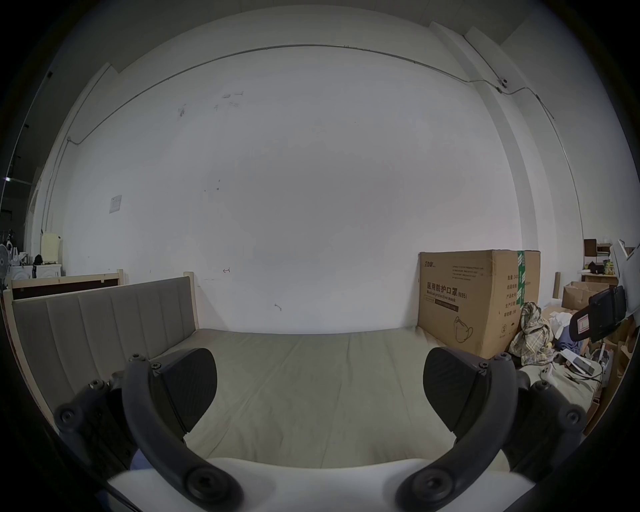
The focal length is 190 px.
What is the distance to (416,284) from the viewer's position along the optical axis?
1.17 metres

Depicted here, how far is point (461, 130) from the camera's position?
117.5 cm

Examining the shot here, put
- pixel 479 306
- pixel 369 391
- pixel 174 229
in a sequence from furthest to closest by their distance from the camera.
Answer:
pixel 174 229 → pixel 479 306 → pixel 369 391

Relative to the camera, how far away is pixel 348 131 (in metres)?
1.15

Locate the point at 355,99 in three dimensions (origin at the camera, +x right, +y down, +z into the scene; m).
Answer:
(0.279, -1.256, 1.150)

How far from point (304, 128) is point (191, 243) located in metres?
1.13

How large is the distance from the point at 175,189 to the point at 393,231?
63.79 inches

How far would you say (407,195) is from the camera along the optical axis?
115.6 cm

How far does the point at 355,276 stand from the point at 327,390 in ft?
2.32

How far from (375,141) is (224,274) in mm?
1378

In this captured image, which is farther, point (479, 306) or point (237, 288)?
point (237, 288)

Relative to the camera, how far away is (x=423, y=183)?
1159mm

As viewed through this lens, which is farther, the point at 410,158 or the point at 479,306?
the point at 410,158

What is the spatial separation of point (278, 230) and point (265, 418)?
0.97 metres

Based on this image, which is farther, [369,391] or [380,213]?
[380,213]

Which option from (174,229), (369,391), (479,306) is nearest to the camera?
(369,391)

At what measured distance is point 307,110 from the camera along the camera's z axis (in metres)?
1.14

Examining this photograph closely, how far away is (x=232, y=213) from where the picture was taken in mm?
1121

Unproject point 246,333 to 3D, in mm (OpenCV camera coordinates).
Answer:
(-470, 486, 1082)

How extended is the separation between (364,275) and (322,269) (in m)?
0.27

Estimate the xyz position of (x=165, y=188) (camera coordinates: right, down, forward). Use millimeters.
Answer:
(-1232, -540, 1103)

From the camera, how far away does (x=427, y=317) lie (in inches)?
40.97

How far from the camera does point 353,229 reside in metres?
1.15
